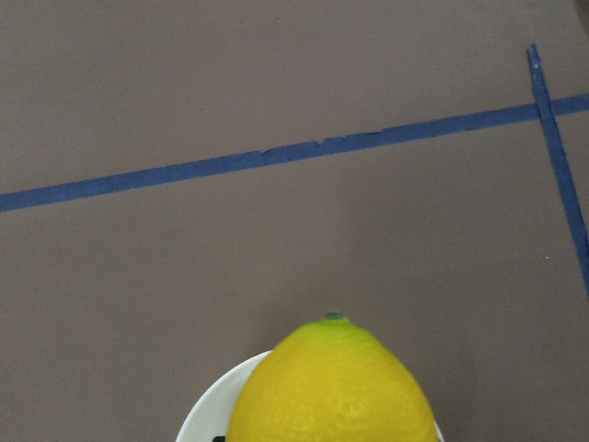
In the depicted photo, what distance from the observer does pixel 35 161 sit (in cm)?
24.0

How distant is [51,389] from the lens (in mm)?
227

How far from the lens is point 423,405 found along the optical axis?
0.576ft

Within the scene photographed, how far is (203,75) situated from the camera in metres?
0.25

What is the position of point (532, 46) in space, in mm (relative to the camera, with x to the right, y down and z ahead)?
(142, -105, 253)

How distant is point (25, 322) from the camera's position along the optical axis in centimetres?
23.0

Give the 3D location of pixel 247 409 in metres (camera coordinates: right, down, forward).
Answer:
(-0.019, 0.076, 0.173)

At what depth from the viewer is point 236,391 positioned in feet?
0.66

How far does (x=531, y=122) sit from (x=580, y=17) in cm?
7.6

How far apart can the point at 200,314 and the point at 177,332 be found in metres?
0.02

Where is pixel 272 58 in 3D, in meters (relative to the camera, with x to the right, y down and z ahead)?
(-0.013, -0.096, 0.249)

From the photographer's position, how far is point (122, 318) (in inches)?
9.11

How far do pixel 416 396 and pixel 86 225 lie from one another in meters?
0.19

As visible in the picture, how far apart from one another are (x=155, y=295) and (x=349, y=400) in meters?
0.12

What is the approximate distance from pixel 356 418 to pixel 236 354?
9.4cm

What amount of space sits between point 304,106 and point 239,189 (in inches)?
2.39

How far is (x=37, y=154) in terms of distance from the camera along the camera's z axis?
0.24 meters

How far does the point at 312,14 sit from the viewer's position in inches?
9.94
